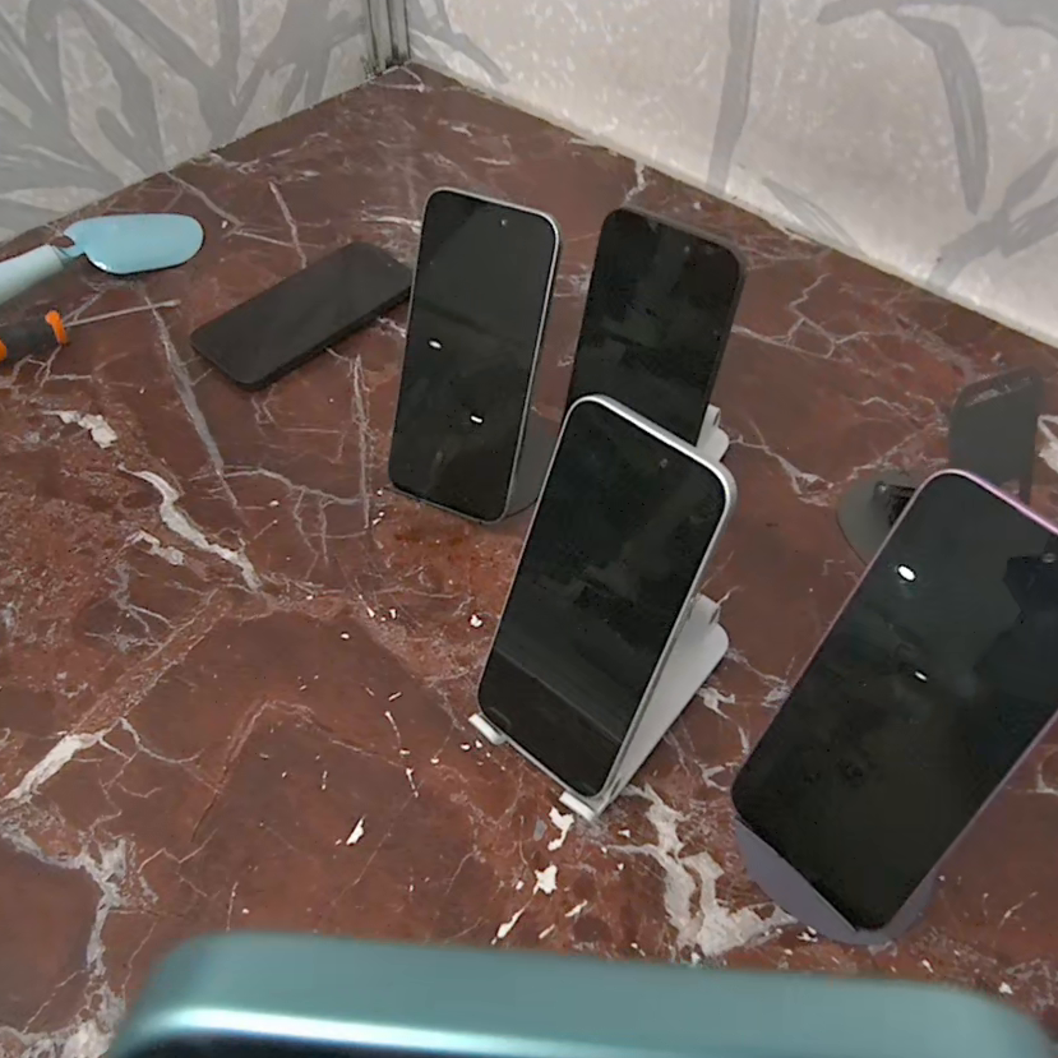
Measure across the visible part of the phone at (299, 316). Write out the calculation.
Actual size ≈ 14.4 cm
Edges: (215, 366), (397, 260)
Apparent size = sqrt((397 - 215)^2 + (366 - 260)^2) = 211 px
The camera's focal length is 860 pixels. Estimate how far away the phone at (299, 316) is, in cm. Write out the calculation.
Depth = focal length * actual size / apparent size = 860 * 14.4 / 211 = 58.7 cm
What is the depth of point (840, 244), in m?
0.698
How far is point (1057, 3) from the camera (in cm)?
52.5
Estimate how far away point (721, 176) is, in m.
0.737
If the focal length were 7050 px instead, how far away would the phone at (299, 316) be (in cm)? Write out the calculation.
Depth = focal length * actual size / apparent size = 7050 * 14.4 / 211 = 481.1 cm
